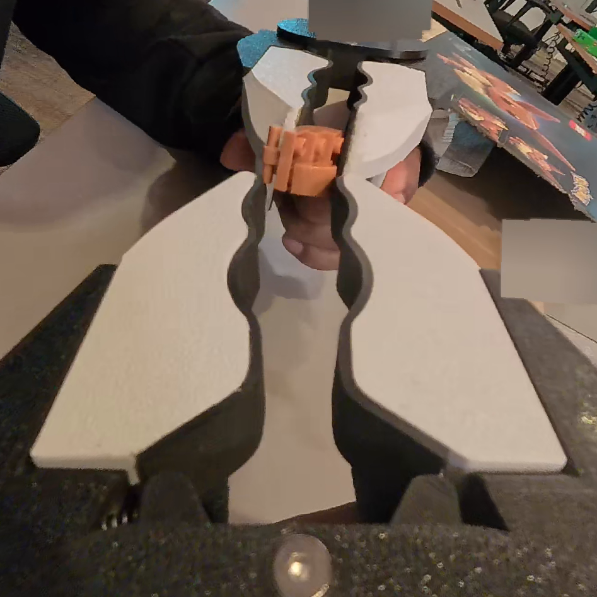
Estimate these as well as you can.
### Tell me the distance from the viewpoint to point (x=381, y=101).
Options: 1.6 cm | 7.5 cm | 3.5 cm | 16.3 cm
16.3 cm

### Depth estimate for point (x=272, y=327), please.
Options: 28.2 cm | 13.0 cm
28.2 cm

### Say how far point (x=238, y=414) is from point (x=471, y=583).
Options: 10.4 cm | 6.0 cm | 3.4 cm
3.4 cm

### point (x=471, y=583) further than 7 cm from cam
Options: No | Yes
No

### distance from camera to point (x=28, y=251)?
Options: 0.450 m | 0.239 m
0.239 m

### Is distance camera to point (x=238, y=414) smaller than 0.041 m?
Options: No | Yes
No

